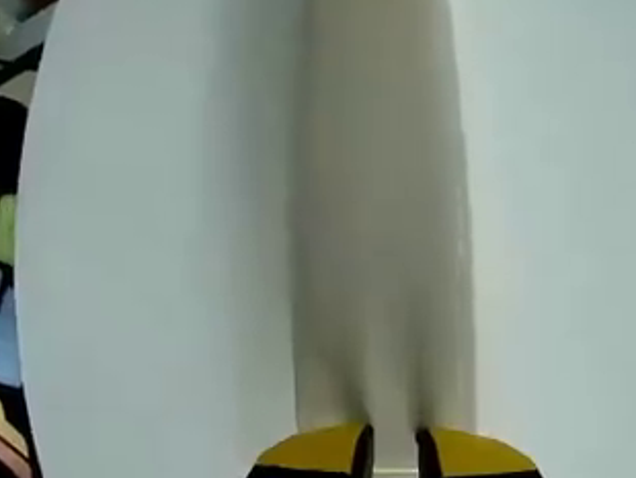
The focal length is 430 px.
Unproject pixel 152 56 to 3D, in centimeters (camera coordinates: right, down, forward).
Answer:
(-8.4, -8.7, 18.7)

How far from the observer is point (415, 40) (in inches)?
5.15

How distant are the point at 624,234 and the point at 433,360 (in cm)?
9.4

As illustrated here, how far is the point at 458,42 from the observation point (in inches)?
6.32

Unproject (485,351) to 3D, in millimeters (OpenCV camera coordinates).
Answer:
(58, 41, 142)

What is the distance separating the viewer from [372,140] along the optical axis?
5.10 inches

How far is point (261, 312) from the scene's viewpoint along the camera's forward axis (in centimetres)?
15.9

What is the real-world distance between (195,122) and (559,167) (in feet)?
0.49

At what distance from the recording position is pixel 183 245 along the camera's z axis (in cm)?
16.9

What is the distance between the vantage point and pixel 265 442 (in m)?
0.15

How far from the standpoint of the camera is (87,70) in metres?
0.20

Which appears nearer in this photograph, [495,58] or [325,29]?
[325,29]

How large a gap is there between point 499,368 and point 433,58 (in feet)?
0.36

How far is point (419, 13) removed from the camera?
0.431 feet

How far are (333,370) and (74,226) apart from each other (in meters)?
0.14

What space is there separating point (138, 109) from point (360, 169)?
118 millimetres

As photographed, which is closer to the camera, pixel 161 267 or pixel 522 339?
pixel 522 339

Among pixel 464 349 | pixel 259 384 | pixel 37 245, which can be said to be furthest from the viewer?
pixel 37 245

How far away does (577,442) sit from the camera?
13.0cm

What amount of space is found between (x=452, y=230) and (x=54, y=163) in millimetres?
191

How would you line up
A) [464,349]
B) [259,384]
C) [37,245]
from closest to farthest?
[464,349] < [259,384] < [37,245]

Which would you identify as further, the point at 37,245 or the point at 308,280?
the point at 37,245

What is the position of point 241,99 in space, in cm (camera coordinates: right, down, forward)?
(-3.4, -5.8, 17.4)
